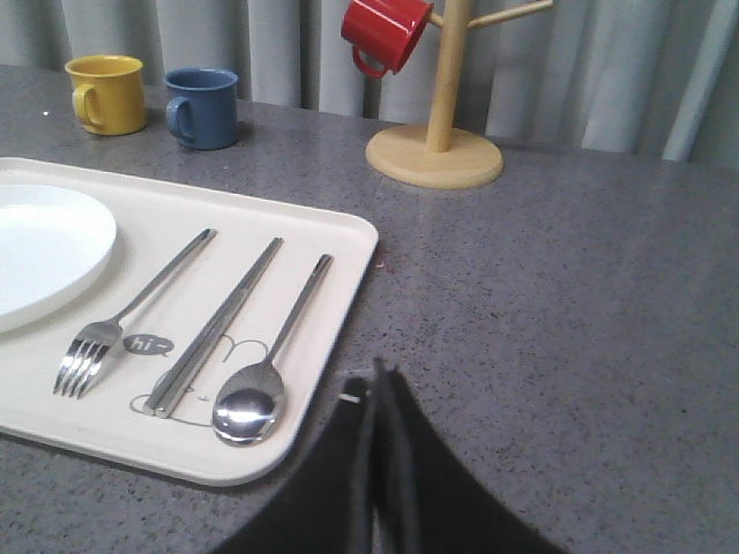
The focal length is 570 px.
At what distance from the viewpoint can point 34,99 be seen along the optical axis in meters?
0.69

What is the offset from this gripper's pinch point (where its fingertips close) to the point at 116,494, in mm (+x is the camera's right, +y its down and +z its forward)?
(-121, 77, 155)

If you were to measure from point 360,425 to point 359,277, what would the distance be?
31.6 centimetres

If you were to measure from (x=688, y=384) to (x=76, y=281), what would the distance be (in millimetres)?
392

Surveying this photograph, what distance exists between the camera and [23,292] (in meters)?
0.38

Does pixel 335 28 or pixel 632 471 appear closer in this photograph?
pixel 632 471

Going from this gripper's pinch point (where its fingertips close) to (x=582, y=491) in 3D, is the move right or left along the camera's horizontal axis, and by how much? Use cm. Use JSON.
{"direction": "right", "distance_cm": 10.6}

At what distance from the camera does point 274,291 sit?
405 mm

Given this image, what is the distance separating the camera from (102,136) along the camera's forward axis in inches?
24.02

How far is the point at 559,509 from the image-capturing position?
0.28 m

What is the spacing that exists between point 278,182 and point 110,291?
0.21 metres

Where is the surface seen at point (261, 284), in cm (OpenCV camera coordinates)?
(-7.6, 1.5, 41.2)

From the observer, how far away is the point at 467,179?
566 millimetres

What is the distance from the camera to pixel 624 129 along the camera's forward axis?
0.66 m

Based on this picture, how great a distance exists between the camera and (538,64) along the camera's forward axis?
64.7 centimetres

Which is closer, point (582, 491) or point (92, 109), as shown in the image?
point (582, 491)

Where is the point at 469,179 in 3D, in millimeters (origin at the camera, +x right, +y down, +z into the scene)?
(103, -84, 567)

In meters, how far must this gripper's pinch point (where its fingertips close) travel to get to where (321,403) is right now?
0.22

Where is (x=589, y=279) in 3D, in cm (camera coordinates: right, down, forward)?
(17.4, 1.3, 44.6)

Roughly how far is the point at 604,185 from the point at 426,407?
14.97 inches

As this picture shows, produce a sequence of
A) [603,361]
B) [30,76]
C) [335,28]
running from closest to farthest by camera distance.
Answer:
[603,361]
[335,28]
[30,76]

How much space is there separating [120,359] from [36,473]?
0.259 ft

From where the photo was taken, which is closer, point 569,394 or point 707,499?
point 707,499

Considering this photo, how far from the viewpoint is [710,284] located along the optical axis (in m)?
0.45

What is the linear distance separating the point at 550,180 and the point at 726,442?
332 millimetres

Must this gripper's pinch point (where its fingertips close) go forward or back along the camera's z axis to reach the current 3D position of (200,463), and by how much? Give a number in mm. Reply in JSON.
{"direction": "forward", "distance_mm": 169}

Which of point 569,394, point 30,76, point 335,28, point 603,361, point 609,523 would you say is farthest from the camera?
point 30,76
